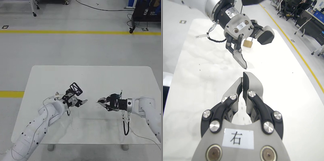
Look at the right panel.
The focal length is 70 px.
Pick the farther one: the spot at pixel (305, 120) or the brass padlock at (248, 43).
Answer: Looks like the brass padlock at (248, 43).
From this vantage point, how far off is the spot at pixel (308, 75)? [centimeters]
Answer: I'd say 158.6 cm.
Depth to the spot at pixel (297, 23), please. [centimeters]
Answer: 290.1 cm, roughly.
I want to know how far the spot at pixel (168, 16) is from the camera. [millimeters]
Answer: Approximately 1463 mm.
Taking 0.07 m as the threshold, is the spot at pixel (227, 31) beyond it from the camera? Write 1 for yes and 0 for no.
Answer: 1
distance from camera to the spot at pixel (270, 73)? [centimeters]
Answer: Roughly 33.1 cm.
